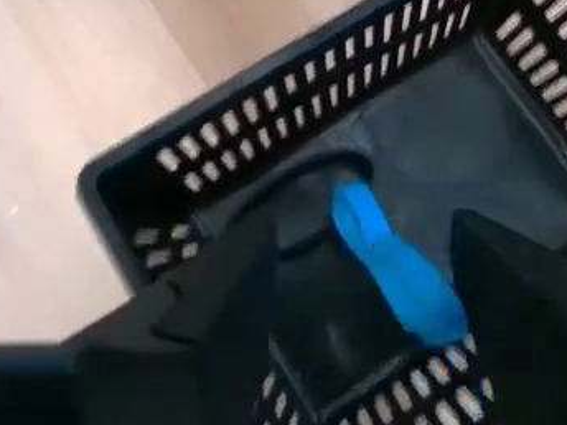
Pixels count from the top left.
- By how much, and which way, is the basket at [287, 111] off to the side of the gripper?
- Left 2.1cm.
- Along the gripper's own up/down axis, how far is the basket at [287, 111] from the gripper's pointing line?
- Up 0.5cm.
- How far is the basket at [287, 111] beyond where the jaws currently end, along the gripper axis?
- 6.6cm.
